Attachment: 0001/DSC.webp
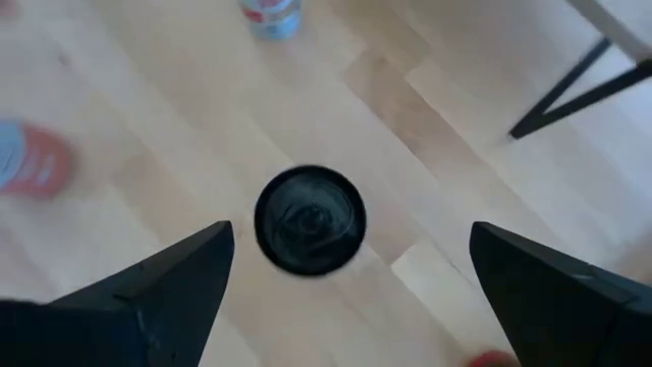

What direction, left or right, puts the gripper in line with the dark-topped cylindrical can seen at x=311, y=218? left
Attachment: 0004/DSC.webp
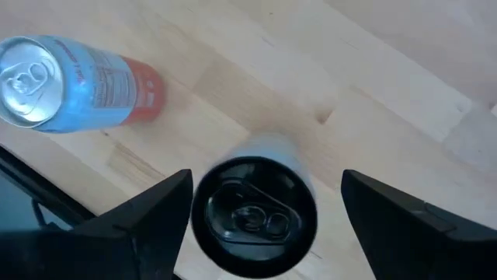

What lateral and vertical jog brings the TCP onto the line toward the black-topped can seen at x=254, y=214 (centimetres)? left by 0.8, down by 1.1
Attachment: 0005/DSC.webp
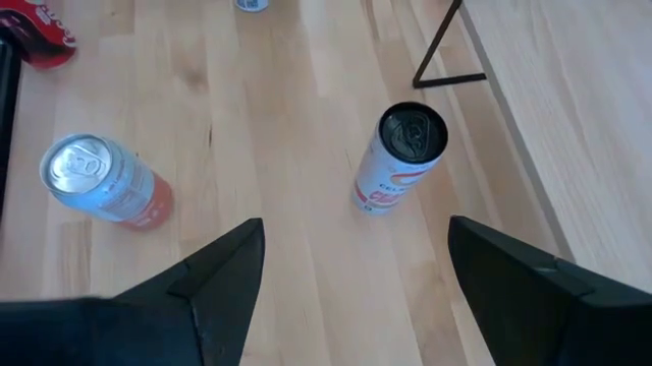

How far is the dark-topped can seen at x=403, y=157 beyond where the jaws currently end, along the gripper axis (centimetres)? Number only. 14.6
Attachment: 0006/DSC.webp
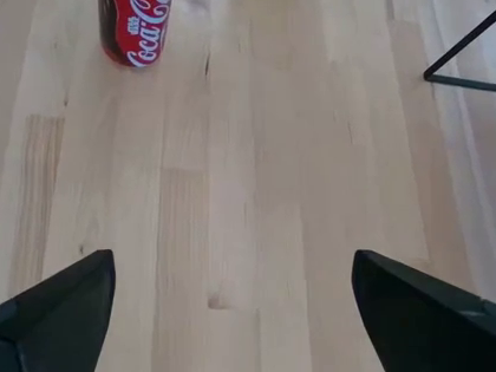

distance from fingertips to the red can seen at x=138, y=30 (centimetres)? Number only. 29.9
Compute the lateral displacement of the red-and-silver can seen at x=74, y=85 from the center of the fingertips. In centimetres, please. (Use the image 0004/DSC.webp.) left by 11.8
